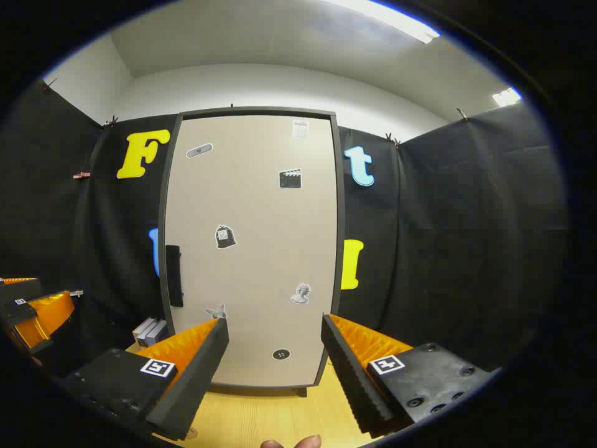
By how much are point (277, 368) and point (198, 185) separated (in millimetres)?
522

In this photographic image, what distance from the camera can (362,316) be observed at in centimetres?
110.6

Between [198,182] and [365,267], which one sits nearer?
[198,182]

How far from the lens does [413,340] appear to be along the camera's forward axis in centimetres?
82.6

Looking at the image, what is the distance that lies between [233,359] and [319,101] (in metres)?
1.646

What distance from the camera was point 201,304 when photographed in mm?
347

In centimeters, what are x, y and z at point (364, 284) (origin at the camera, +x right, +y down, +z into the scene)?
(40.9, 40.7, 111.1)

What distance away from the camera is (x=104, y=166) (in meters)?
0.625

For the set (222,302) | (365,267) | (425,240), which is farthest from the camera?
(365,267)

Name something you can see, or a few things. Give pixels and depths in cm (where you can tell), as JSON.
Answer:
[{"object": "light wooden tabletop", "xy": [250, 423]}, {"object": "books", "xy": [152, 331], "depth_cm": 42.8}]

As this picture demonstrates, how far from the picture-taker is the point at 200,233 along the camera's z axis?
14.09 inches

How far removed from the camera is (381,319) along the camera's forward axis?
3.725 feet

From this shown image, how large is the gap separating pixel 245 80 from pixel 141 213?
123.4 centimetres

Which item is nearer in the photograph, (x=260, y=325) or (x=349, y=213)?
(x=260, y=325)

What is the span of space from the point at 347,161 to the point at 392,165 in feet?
1.184

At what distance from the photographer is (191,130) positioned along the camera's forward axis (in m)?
0.367

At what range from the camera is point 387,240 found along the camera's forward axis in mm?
1153

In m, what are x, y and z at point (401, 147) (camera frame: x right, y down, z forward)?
(0.739, -0.596, 1.176)
